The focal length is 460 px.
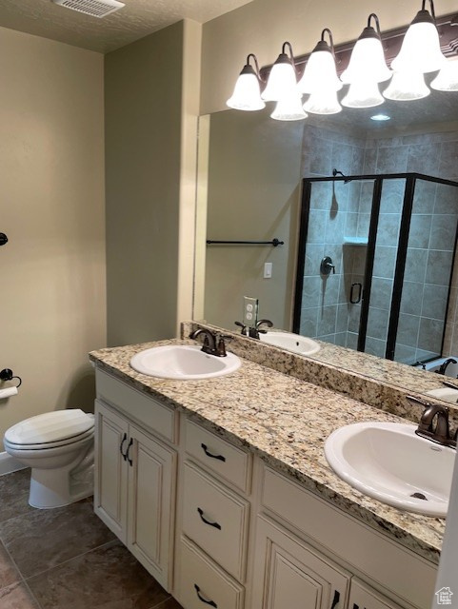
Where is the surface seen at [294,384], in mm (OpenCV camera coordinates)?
(256, 314, 1806)

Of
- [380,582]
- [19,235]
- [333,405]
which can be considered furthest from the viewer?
[19,235]

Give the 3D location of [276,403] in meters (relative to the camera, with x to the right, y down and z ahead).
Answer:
(0.16, 0.34, 1.60)

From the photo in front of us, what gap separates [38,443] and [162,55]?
199cm

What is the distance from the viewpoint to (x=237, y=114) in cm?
217

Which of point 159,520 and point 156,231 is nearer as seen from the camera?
point 159,520

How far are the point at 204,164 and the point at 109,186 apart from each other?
0.76 meters

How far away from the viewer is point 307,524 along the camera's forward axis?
1.19 meters

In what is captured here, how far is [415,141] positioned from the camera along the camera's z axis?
1.56 meters

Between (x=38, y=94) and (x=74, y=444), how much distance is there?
1.87m

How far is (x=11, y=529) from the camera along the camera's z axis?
7.35ft

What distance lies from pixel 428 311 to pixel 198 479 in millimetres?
982

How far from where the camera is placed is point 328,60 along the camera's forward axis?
1653 mm

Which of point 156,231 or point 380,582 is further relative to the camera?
point 156,231

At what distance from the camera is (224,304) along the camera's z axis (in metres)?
2.36

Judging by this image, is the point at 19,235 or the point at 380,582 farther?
the point at 19,235

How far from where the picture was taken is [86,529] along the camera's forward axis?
2266 mm

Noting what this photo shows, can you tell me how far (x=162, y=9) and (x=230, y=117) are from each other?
0.54 m

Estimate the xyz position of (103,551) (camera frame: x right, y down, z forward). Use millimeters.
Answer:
(-576, 1133, 2125)

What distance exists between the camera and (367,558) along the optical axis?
1.06 metres

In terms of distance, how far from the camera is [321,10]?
1.70m

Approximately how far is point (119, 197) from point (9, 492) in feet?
5.76

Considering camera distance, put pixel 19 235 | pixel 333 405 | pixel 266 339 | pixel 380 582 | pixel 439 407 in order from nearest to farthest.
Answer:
1. pixel 380 582
2. pixel 439 407
3. pixel 333 405
4. pixel 266 339
5. pixel 19 235
